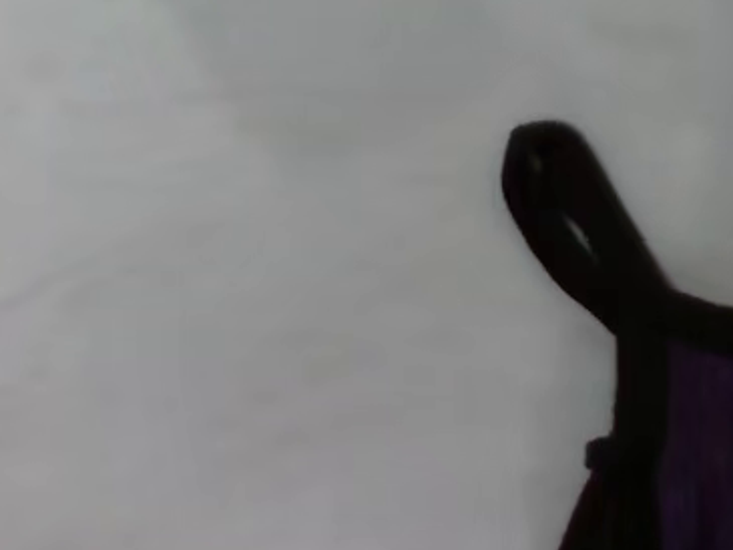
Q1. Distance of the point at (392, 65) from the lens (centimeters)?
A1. 23.1

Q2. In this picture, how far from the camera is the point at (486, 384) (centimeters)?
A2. 21.5

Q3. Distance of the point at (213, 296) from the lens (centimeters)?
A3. 22.8

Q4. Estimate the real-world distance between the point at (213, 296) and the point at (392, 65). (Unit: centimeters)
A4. 5.5

